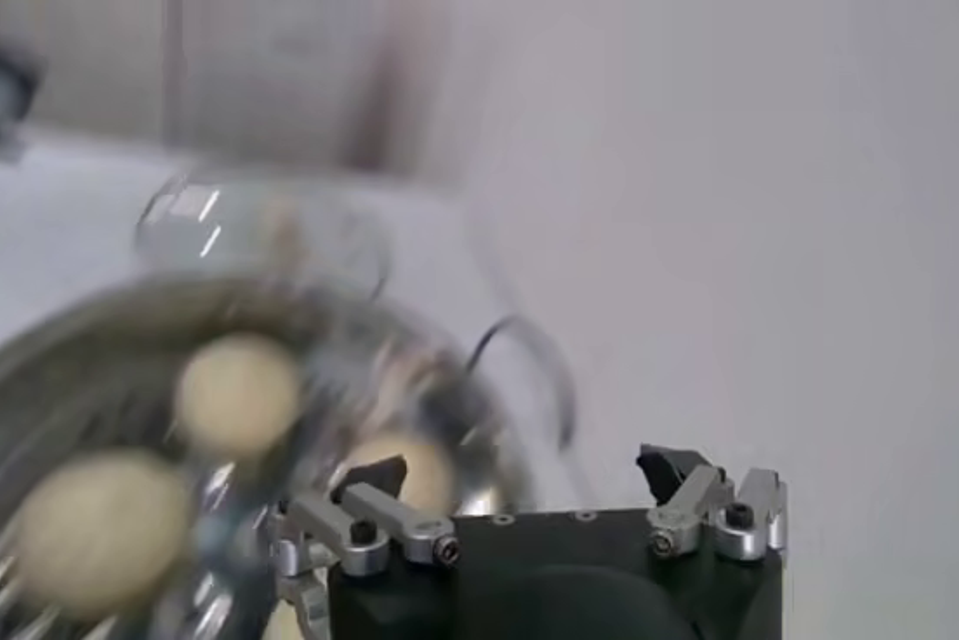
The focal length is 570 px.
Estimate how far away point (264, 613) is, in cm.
31.7
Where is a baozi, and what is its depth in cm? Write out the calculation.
Location: (237, 392)
Opposite edges: (211, 451), (267, 339)
Span in pixels = √((267 − 211)² + (451 − 339)²) = 125 px
True span ≈ 8.5 cm
Depth = focal length × true span ÷ span in pixels = 570 × 8.5 ÷ 125 = 38.8 cm
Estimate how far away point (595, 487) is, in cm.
65.0
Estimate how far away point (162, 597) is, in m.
0.309
